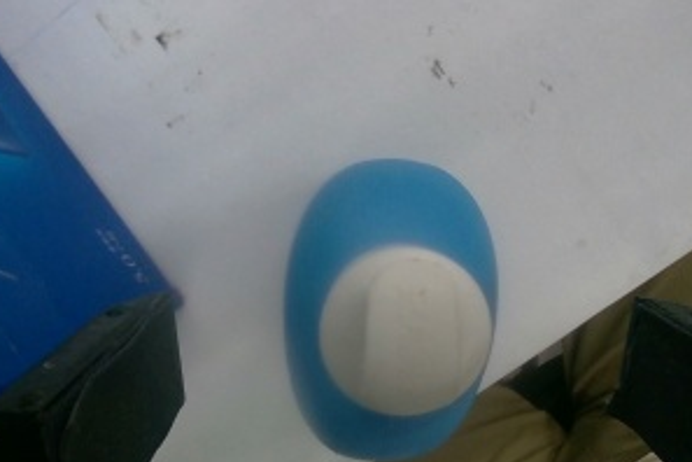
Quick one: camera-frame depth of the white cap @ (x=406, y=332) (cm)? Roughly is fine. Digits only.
9
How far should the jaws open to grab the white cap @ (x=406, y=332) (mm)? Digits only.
32
